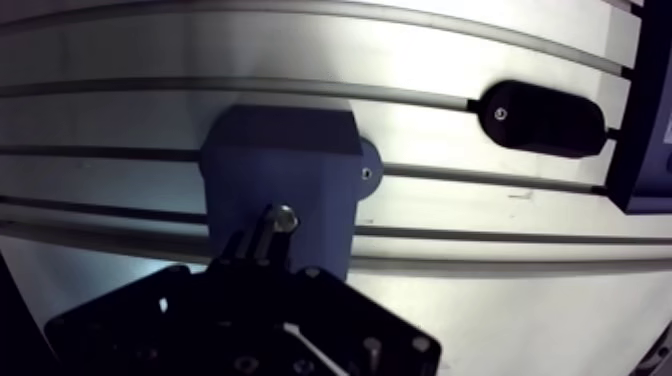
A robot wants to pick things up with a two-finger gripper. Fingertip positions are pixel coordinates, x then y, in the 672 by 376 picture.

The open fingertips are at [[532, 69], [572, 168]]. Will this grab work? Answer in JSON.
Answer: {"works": false, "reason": "slips"}

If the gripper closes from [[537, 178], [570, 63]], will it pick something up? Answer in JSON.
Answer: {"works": true}

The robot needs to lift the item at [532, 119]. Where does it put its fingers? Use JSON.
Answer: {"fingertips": [[532, 164], [556, 75]]}

